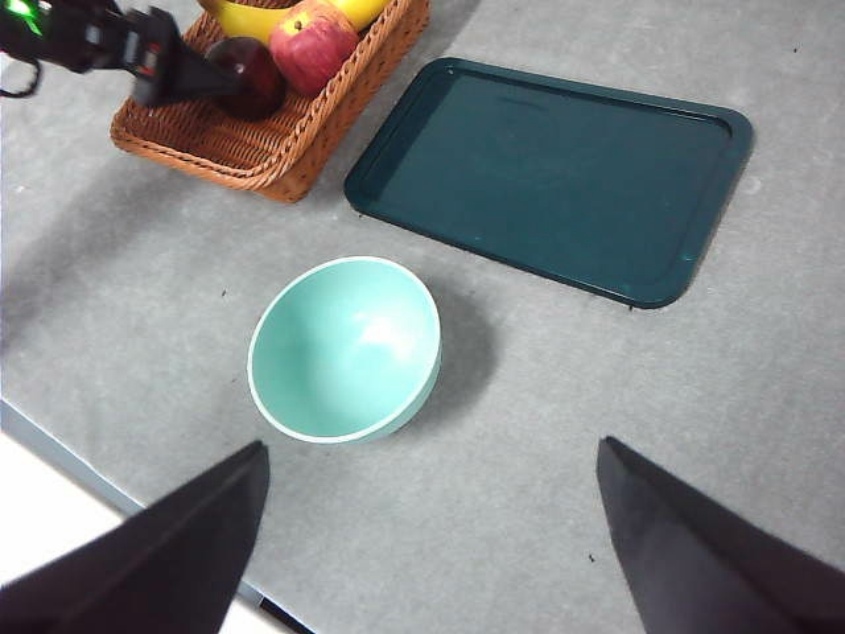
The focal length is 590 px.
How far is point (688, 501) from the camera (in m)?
0.092
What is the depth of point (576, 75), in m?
0.473
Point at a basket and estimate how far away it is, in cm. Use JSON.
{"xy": [266, 139], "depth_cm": 52.0}
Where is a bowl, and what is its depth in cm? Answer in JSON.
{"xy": [346, 349], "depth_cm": 41.0}
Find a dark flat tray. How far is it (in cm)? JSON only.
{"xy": [548, 178], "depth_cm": 43.2}
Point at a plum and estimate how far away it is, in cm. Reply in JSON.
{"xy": [247, 73], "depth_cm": 48.4}
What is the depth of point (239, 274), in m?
0.471
